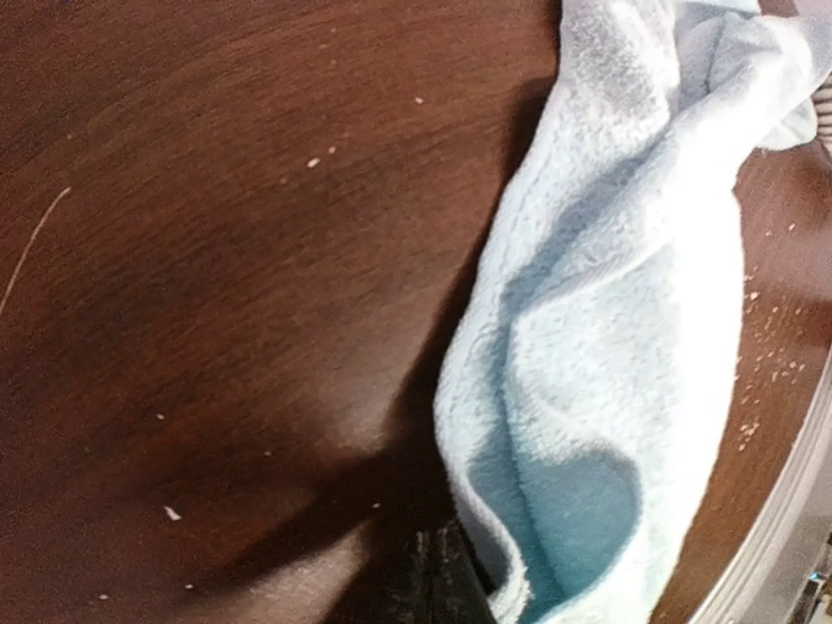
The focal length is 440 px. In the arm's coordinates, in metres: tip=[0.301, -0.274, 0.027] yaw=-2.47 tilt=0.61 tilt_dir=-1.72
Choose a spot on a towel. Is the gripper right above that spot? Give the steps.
Towel: pixel (588, 377)
Where the gripper would land: (398, 518)
Gap right in the picture ≈ 0.053 m
Gap up in the picture ≈ 0.037 m
Picture right, in the arm's axes = (cos(yaw), sin(yaw)) = (cos(-2.47), sin(-2.47)) = (-0.783, -0.622)
Picture up, in the arm's axes = (-sin(yaw), cos(yaw)) = (0.622, -0.783)
Move = gap right × picture right + gap up × picture up = 0.053 × (-0.783, -0.622) + 0.037 × (0.622, -0.783) = (-0.018, -0.062) m
New position = tip + move = (0.301, -0.274) + (-0.018, -0.062) = (0.283, -0.336) m
Distance to move = √((-0.018)² + (-0.062)²) = 0.065 m
Lined up (within 0.02 m)? 0.065 ≥ 0.02, so no
